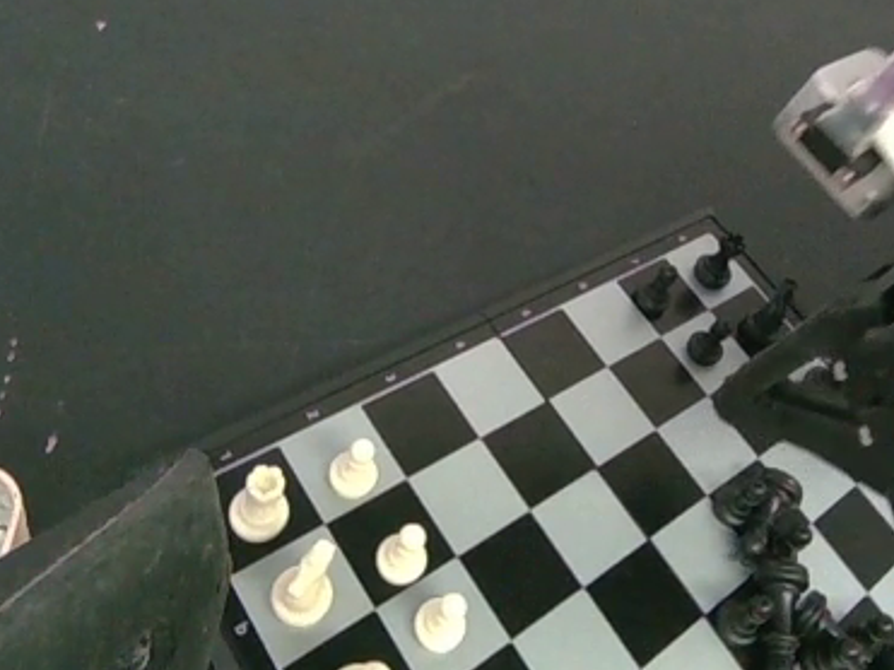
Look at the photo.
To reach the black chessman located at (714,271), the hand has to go right.
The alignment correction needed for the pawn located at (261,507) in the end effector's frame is 10 cm to the left and 14 cm down.
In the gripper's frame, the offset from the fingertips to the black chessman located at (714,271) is 6 cm to the right, 14 cm down and 30 cm forward.
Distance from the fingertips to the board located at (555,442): 26 cm.
